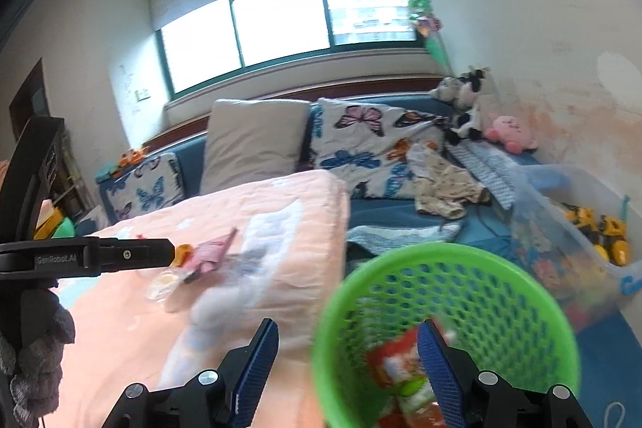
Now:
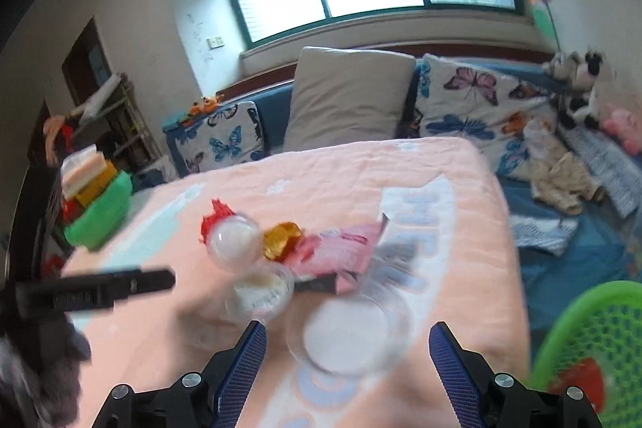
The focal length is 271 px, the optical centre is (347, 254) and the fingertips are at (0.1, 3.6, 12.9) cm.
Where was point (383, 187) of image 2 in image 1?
[253, 214]
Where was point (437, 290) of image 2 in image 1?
[273, 272]
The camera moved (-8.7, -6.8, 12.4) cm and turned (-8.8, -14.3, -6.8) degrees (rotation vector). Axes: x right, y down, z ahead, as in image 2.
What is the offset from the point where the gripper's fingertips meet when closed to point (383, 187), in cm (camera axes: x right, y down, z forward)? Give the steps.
Match in image 1: (253, 214)
Lens distortion: too large to triangulate
Depth by eye ≈ 35.5 cm
Right of the camera ≈ 4.9 cm
Down from the camera ≈ -9.0 cm
From the fingertips = (right, down, depth) - fingertips = (4.9, -9.0, 35.5) - (0.1, 3.6, 12.9) = (4.8, -12.6, 22.6) cm
Is that point where the fingertips would close? no
